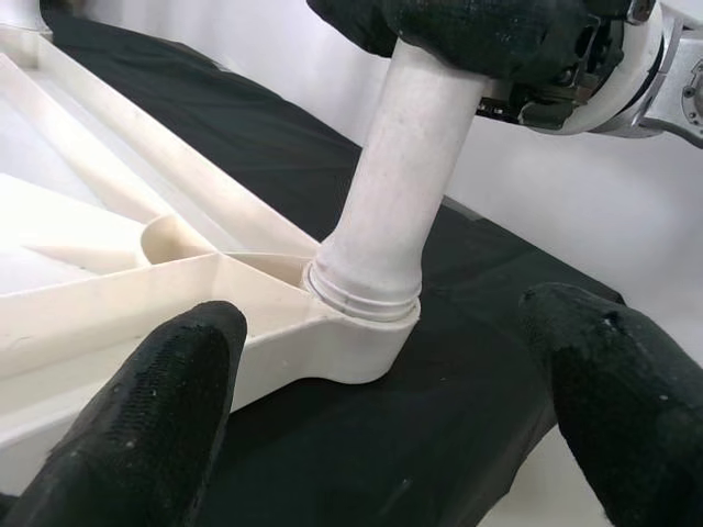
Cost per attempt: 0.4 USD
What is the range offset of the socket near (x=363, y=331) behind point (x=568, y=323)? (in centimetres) 11.7
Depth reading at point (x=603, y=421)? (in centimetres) 7.3
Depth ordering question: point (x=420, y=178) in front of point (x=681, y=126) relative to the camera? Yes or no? yes
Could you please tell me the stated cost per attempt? 0.4 USD
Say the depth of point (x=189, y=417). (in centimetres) 7.0
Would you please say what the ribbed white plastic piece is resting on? It is resting on a surface covered with black material.
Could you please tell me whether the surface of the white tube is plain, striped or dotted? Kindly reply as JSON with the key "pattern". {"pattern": "plain"}
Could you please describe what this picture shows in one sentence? A robot hand with a dark covering holds a white tube at the rounded corner of a ribbed white plastic piece, with dark gripper fingers in the foreground.
